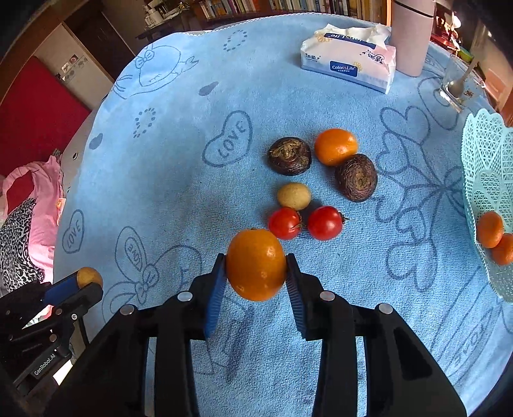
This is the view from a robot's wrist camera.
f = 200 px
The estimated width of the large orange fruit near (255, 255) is 3.5 cm.
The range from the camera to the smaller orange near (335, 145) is 15.3 cm.
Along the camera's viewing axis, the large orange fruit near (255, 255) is 10.4 cm out.
